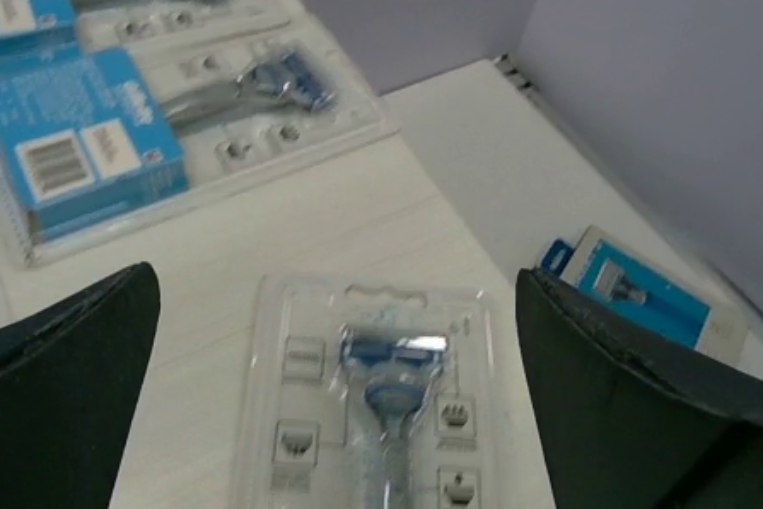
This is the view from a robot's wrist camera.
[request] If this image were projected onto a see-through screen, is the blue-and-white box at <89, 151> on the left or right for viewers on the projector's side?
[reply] Left.
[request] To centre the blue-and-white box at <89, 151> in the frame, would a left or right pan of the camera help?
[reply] Left.
